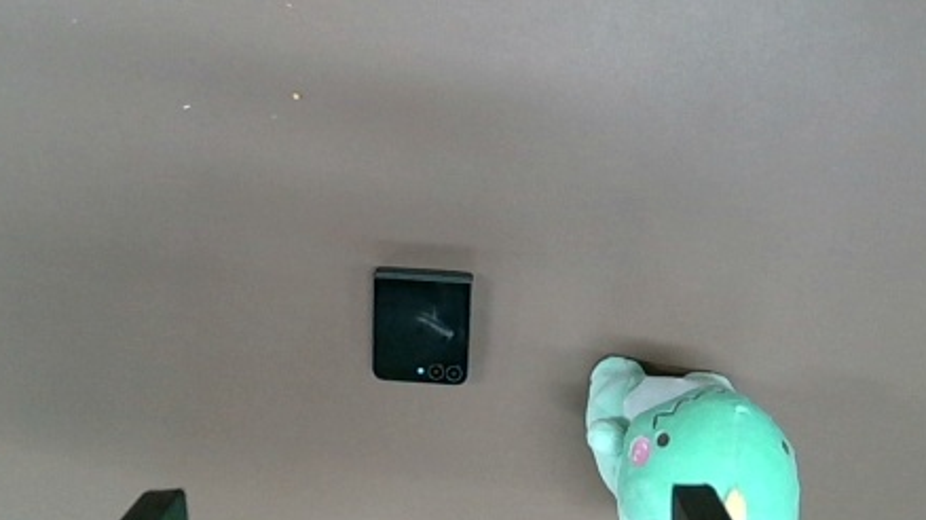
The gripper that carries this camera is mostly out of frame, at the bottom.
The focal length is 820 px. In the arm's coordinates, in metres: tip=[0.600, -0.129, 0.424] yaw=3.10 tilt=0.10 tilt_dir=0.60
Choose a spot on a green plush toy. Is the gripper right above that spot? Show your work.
Green plush toy: pixel (660, 432)
Spot straight below the gripper: (513, 180)
Error right in the picture ≈ 0.087 m
Error up in the picture ≈ -0.122 m
Picture right, in the arm's axes = (cos(yaw), sin(yaw)) = (cos(3.10), sin(3.10)) = (-0.999, 0.042)
Picture up, in the arm's axes = (-sin(yaw), cos(yaw)) = (-0.042, -0.999)
Move = error right · picture right + error up · picture up = 0.087 · (-0.999, 0.042) + (-0.122) · (-0.042, -0.999) = (-0.082, 0.126) m
New position = tip + move = (0.600, -0.129) + (-0.082, 0.126) = (0.518, -0.003) m
Distance to move = √((-0.082)² + 0.126²) = 0.150 m
Lined up (within 0.02 m)? 0.150 ≥ 0.02, so no
